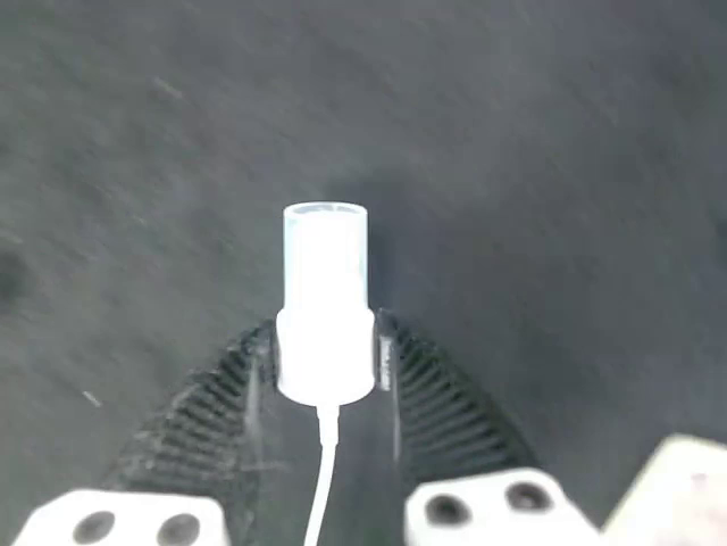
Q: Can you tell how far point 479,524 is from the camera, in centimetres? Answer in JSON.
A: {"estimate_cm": 7.5}
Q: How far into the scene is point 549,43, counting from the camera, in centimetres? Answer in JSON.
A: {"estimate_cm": 13.3}
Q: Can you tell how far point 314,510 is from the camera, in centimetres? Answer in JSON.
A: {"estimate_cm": 16.8}
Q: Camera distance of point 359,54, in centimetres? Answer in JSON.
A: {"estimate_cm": 12.9}
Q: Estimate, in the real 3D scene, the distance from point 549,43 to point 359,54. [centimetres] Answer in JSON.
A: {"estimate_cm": 4.9}
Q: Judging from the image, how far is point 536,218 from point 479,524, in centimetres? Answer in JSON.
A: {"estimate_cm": 9.3}
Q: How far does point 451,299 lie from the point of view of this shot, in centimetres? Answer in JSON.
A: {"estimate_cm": 15.1}
